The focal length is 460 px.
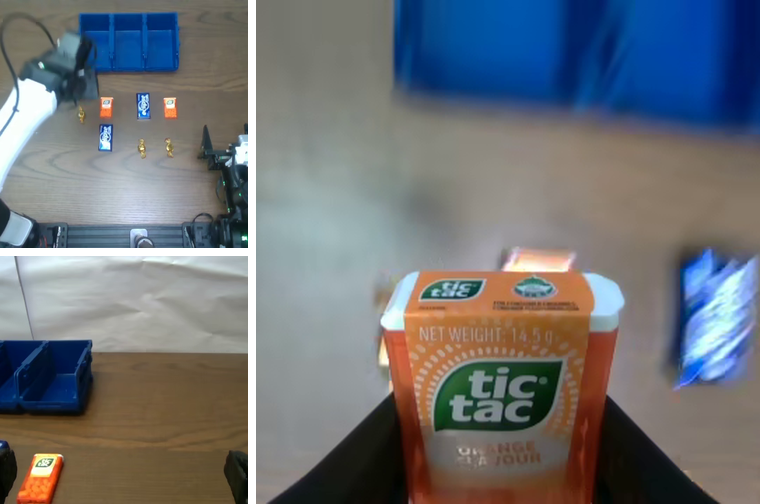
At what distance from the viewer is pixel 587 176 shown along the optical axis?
0.27 meters

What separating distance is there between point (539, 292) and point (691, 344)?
0.25 m

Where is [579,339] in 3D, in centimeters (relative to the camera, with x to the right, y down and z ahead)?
(1.1, 1.3, 7.0)

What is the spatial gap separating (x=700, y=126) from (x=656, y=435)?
0.647ft

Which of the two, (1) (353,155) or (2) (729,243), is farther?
(2) (729,243)

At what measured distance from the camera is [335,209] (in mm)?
248

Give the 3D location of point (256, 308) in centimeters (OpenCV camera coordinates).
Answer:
(-13.8, 3.1, 24.4)

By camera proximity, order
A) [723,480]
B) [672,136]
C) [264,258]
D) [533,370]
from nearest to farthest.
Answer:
1. [533,370]
2. [264,258]
3. [672,136]
4. [723,480]

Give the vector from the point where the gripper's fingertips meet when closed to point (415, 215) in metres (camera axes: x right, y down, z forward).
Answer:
(-0.049, -0.057, 0.160)

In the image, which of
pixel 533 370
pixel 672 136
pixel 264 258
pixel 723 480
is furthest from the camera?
pixel 723 480

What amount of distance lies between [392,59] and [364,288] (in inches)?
5.07

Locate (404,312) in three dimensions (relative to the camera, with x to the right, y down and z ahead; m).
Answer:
(-0.016, 0.009, 0.069)

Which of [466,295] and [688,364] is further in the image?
[688,364]

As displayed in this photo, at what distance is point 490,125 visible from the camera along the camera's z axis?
10.26 inches

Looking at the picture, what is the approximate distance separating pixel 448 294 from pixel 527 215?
7.78 inches

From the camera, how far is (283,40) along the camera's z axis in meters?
0.24

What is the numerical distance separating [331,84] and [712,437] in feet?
1.05

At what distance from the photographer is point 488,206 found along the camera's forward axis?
263 mm

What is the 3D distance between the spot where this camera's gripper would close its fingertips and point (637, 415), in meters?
0.22

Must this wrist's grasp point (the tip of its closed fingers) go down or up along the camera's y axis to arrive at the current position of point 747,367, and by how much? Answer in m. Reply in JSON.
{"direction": "down", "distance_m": 0.040}

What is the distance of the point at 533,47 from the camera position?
25.6cm

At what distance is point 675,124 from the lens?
11.02 inches

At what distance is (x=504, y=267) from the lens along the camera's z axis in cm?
26.8

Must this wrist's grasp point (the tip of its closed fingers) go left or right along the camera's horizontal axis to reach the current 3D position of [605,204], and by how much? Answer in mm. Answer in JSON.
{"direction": "right", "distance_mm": 62}

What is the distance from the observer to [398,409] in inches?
3.04

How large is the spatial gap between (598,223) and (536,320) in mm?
215
